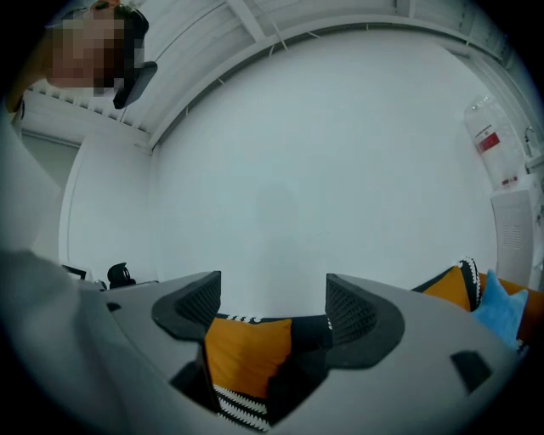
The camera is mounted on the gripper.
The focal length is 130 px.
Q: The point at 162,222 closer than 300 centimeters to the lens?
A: Yes.
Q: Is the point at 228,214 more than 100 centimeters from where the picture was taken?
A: No.
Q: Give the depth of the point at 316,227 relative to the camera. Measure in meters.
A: It's about 0.535 meters away.
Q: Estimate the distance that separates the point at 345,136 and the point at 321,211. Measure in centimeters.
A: Roughly 38.8 centimeters.
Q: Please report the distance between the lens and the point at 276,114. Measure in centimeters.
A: 67.1 centimeters from the camera.
